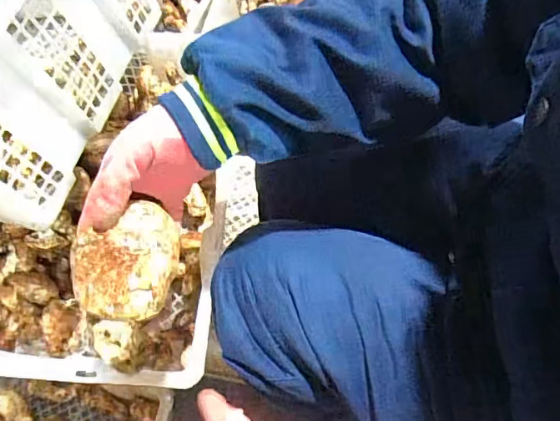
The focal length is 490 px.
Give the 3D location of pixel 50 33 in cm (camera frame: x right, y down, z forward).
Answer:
(-21.2, -16.3, 44.0)

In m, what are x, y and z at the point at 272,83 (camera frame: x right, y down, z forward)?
(-0.006, -0.092, 0.354)

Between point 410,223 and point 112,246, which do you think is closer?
point 112,246

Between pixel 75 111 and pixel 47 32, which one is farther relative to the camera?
pixel 75 111

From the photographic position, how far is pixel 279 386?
17.53 inches

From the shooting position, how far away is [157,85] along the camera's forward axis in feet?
2.289

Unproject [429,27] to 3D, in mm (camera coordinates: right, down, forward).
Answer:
(105, -129, 349)

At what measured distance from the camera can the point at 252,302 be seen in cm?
43.7

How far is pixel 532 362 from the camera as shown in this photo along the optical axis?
0.328 metres

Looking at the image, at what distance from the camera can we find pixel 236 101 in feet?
1.137

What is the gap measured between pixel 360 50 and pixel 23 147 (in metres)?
0.308

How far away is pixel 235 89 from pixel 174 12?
0.785 meters

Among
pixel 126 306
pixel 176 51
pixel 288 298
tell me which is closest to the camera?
pixel 126 306

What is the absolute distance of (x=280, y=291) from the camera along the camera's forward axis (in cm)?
43.0

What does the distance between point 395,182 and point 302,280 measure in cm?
13.2

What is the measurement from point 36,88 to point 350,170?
30.7cm

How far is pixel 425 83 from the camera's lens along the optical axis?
366mm

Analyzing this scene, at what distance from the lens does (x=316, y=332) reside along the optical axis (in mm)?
423

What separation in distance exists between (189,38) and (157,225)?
413 millimetres

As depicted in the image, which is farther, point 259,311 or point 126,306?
point 259,311

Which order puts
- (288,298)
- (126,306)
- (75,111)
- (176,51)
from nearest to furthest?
(126,306)
(288,298)
(75,111)
(176,51)

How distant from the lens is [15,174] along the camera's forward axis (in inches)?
17.00

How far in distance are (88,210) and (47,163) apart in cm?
10.3
